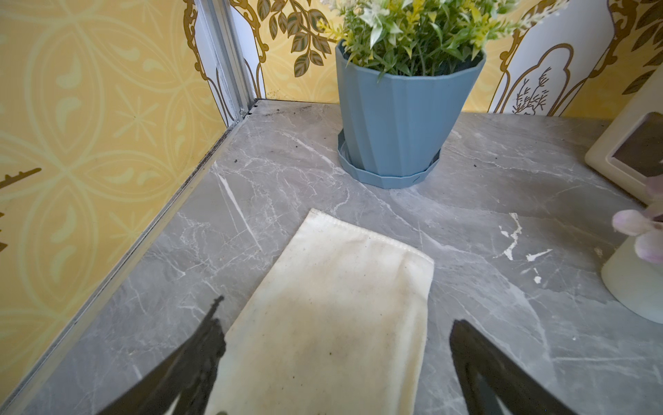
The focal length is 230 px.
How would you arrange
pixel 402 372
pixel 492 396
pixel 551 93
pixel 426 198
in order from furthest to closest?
pixel 551 93
pixel 426 198
pixel 402 372
pixel 492 396

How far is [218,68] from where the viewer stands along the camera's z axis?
1.309 ft

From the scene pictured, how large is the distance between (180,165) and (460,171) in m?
0.39

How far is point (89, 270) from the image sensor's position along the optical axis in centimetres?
24.0

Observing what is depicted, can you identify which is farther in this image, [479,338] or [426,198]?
[426,198]

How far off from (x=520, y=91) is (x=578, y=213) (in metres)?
0.25

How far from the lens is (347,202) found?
0.26 metres

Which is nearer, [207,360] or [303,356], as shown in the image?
[207,360]

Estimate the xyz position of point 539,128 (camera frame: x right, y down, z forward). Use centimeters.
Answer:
(31.3, -10.4, 35.3)

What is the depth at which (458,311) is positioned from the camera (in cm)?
18.3

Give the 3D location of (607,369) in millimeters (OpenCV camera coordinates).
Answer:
(185, 106, 157)

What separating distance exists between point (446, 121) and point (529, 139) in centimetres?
22.0

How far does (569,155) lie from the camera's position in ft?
1.02

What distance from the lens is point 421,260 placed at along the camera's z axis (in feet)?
0.67

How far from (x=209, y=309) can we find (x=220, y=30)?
39.6 centimetres

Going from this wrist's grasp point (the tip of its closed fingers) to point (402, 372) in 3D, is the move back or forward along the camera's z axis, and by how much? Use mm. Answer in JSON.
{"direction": "forward", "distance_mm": 55}

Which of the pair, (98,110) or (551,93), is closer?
(98,110)

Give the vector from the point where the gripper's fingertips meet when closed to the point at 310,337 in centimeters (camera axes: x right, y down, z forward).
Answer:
(-1.6, 3.9, 7.0)

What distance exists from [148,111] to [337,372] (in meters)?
0.34

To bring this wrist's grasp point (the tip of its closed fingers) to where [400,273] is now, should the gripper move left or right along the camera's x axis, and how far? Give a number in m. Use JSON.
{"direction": "right", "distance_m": 0.057}

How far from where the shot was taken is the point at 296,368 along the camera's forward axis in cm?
15.2

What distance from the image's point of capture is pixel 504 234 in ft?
0.75

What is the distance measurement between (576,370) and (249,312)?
0.758 feet

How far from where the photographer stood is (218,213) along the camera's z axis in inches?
10.06

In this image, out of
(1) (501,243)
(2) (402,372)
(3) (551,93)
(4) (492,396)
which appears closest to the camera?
(4) (492,396)

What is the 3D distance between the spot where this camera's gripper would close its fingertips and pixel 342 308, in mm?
88

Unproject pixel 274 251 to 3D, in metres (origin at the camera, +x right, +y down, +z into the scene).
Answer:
(-0.057, 0.045, 0.223)
